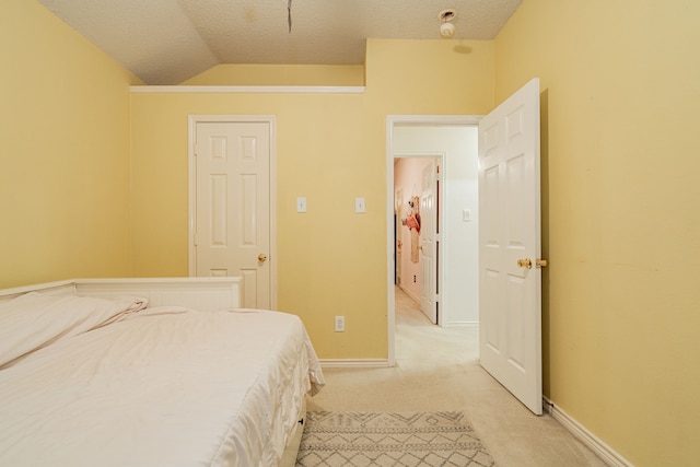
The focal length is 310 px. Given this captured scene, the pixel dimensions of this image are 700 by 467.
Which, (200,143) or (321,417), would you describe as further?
(200,143)

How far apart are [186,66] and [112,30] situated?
66 cm

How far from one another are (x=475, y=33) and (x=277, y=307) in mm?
2783

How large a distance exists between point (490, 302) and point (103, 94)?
10.9 feet

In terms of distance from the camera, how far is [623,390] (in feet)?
4.58

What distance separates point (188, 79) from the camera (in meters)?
2.99

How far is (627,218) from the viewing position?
1.39 m

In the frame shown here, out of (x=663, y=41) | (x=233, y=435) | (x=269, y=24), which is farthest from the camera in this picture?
(x=269, y=24)

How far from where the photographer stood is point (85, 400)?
2.56ft

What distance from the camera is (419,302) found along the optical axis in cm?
488

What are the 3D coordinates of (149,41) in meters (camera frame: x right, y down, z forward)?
(-1.54, -1.48, 2.39)

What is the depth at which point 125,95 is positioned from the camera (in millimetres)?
2561

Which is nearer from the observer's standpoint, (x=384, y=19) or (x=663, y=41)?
(x=663, y=41)

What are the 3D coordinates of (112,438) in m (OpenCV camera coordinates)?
(-0.48, 0.41, 0.63)

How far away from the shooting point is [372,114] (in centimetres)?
261

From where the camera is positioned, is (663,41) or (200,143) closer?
(663,41)

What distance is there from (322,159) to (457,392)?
2.04 m

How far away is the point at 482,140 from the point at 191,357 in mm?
2438

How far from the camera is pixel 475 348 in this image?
2.98 meters

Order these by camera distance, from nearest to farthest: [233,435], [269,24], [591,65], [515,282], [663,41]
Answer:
[233,435] → [663,41] → [591,65] → [515,282] → [269,24]

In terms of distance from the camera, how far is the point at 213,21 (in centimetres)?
238

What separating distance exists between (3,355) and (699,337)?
2.43m

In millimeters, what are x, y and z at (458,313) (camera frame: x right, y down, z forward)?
(1302, 956, 3717)
